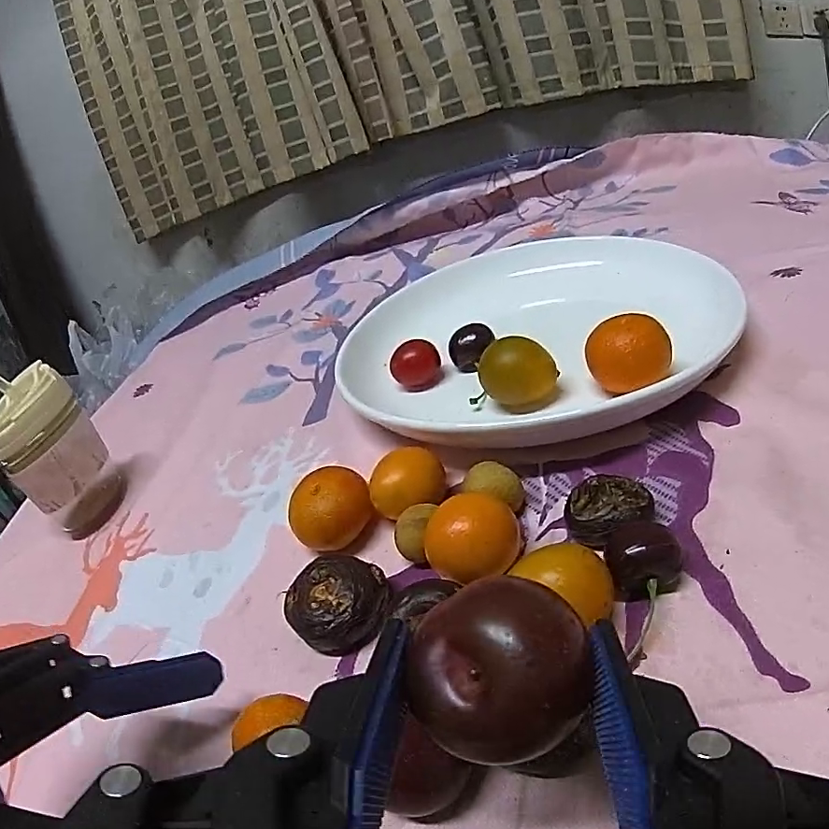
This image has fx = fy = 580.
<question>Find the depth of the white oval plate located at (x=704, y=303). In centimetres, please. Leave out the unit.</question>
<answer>33.9</answer>
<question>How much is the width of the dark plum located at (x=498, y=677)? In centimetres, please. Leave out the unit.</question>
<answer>3.5</answer>
